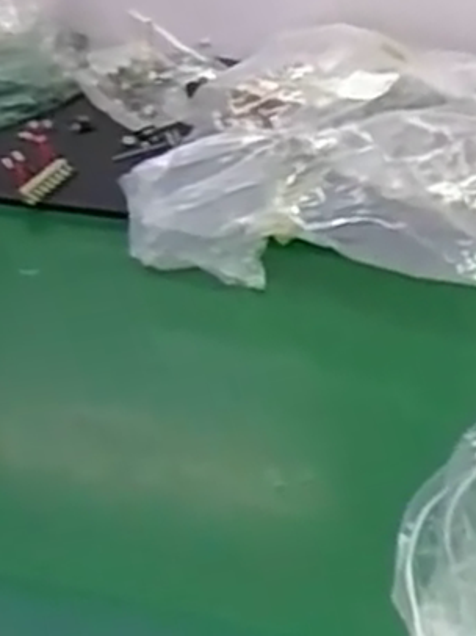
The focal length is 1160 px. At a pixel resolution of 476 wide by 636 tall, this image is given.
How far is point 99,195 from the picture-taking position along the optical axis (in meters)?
1.06

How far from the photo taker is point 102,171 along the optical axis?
108.2 centimetres

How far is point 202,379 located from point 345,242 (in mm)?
149

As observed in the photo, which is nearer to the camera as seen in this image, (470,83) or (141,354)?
(141,354)

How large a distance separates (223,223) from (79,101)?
320 millimetres

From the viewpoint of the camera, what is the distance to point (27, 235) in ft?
3.23

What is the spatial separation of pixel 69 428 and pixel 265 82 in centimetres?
35.8

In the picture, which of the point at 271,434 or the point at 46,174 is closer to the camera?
the point at 271,434

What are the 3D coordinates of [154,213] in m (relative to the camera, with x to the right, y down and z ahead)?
(-0.065, -0.081, 0.894)

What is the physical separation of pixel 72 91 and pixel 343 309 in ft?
1.41

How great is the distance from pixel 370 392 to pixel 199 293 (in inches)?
5.94

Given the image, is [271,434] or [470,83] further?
[470,83]

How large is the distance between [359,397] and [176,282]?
0.17m

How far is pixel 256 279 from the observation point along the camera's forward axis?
0.89 m

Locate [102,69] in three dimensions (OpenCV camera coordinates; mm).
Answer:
(-140, -256, 1189)

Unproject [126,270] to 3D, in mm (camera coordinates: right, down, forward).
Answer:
(-88, -38, 917)

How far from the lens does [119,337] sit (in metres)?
0.90

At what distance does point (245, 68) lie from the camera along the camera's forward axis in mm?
1038

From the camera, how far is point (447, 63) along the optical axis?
3.321ft

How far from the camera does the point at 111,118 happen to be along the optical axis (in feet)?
3.68

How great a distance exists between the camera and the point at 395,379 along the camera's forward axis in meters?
0.85
